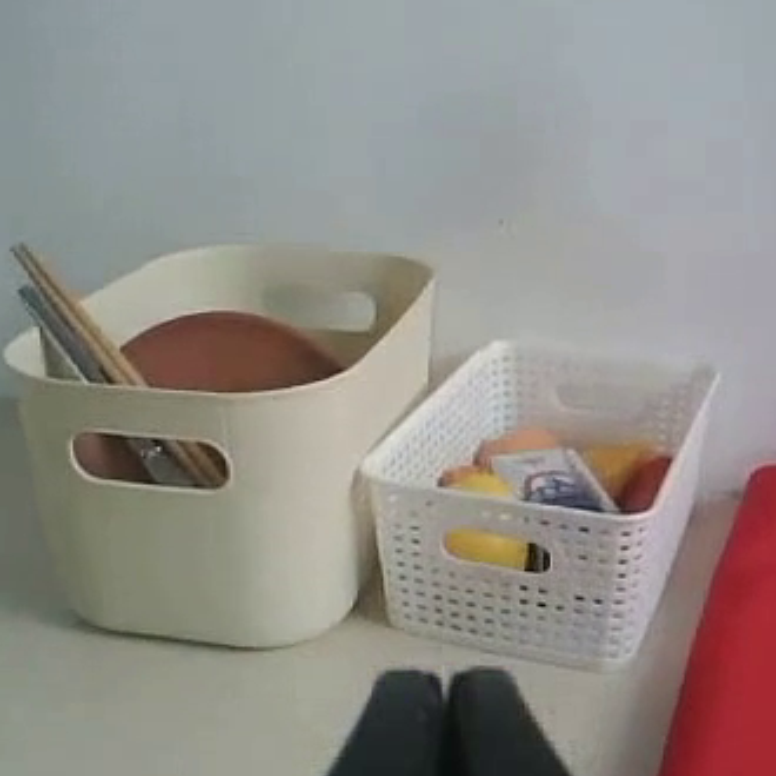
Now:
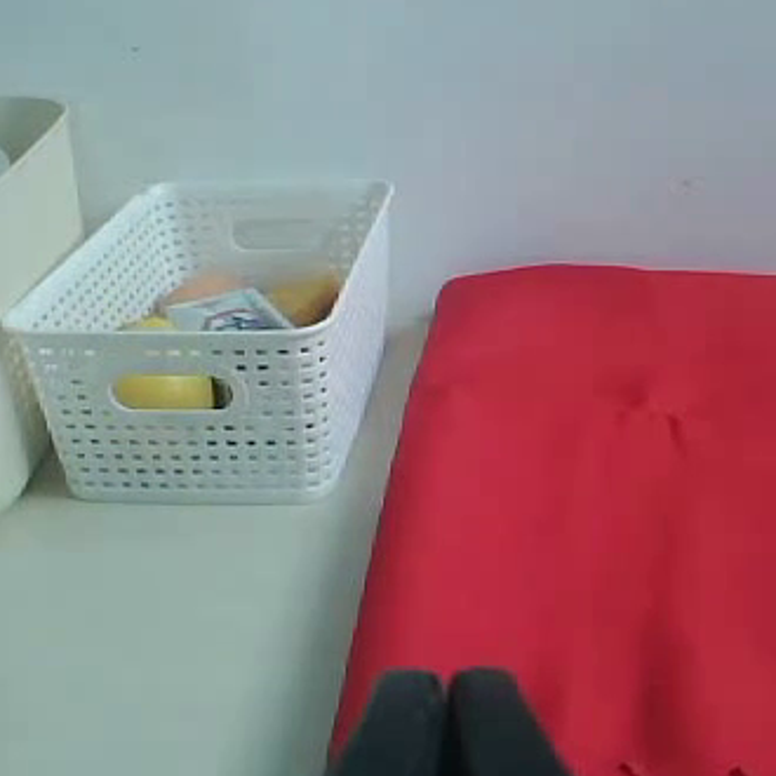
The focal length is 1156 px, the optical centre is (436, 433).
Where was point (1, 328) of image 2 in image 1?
[358, 472]
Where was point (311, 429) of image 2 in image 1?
[619, 605]
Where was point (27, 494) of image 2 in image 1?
[350, 616]
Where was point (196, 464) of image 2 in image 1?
[505, 617]
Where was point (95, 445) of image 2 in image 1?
[418, 584]
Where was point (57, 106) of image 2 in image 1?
[427, 271]
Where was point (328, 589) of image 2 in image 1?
[618, 768]
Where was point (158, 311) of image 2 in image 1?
[483, 460]
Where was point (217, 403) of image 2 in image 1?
[534, 566]
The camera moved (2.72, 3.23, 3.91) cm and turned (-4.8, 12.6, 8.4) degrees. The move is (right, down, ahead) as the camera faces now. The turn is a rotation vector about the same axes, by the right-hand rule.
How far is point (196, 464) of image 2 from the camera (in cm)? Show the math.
Same point in image 1: (505, 617)
Lens distortion: small
With the camera's turn undone = (505, 617) rotated by (4.8, -12.6, -8.4) degrees = (270, 527)
Disparity in x = 270 − 196 = 74 px
Pixels from centre = 270 − 436 = -166 px
Depth = (focal length × move right − pixels from centre × move ahead) / disparity = (1156 × 2.72 − (-166) × 3.91) / 74 = (3144.32 − (-649.06)) / 74 = 3793.38 / 74 = 51.3 cm
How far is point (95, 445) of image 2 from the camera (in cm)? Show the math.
Same point in image 1: (418, 584)
Lens distortion: small
With the camera's turn undone = (418, 584) rotated by (4.8, -12.6, -8.4) degrees = (176, 509)
Disparity in x = 176 − 95 = 81 px
Pixels from centre = 176 − 436 = -260 px
Depth = (focal length × move right − pixels from centre × move ahead) / disparity = (1156 × 2.72 − (-260) × 3.91) / 81 = (3144.32 − (-1016.6)) / 81 = 4160.92 / 81 = 51.4 cm
